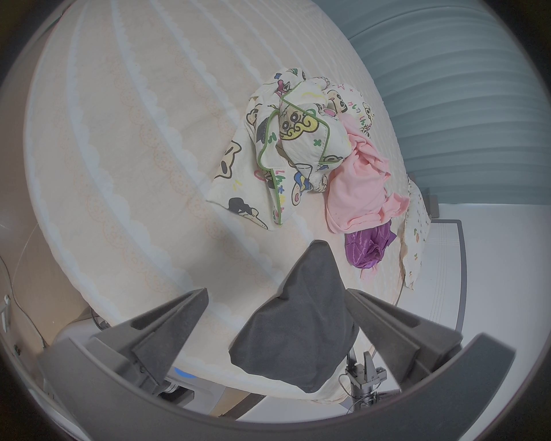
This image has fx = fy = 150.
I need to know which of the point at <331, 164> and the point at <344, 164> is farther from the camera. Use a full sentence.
Out of the point at <331, 164> and the point at <344, 164>, the one further from the camera is the point at <344, 164>.
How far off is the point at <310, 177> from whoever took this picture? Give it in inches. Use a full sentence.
The scene depth at the point at <310, 177> is 6.8 inches.
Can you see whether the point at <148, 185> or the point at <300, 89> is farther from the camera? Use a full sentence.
Of the point at <148, 185> and the point at <300, 89>, the one farther from the camera is the point at <300, 89>.
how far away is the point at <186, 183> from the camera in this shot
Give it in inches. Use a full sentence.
Looking through the camera, the point at <186, 183> is about 5.0 inches away.
